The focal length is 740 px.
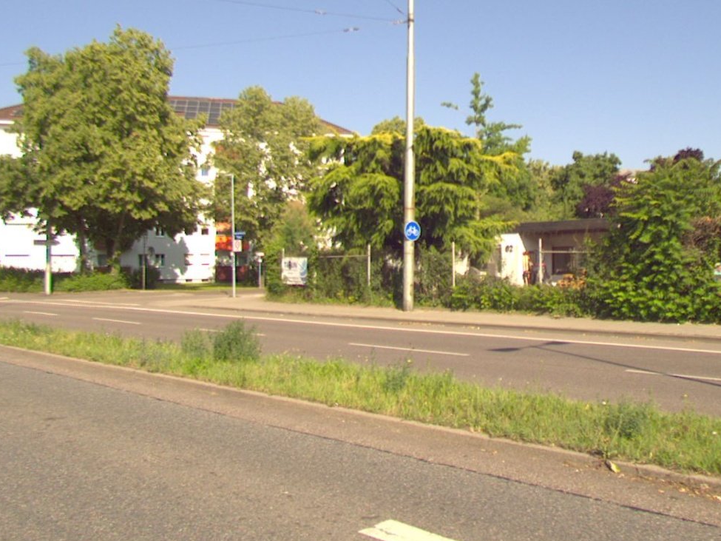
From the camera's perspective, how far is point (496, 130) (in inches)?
1606

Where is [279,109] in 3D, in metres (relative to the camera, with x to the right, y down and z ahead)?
(-5.93, -11.83, 56.35)

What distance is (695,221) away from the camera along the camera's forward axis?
684 inches

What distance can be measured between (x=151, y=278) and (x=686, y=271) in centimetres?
3913

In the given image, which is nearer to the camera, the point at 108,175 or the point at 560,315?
the point at 560,315

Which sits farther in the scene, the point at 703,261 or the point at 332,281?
the point at 332,281

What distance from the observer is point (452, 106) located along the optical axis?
4136 cm

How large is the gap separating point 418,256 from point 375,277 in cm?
287

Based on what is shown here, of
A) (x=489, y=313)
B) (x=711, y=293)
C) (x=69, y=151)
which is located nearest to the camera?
(x=711, y=293)

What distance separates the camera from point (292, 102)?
5559 centimetres

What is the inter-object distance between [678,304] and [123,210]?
110 feet

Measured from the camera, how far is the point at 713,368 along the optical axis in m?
9.79

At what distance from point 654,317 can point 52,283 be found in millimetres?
39321

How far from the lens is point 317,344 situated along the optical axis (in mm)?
14102

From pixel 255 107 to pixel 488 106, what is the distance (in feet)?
66.9

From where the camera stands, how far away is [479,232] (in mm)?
25312

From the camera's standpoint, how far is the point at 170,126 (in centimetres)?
4616

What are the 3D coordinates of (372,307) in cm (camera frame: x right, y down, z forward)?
(45, 119, 2463)

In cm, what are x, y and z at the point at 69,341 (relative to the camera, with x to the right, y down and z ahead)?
(-491, 117, 1331)

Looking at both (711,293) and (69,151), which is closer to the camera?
(711,293)

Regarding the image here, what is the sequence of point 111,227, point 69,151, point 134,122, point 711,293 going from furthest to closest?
point 111,227, point 134,122, point 69,151, point 711,293

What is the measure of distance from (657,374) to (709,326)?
25.5ft

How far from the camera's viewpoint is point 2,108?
227ft
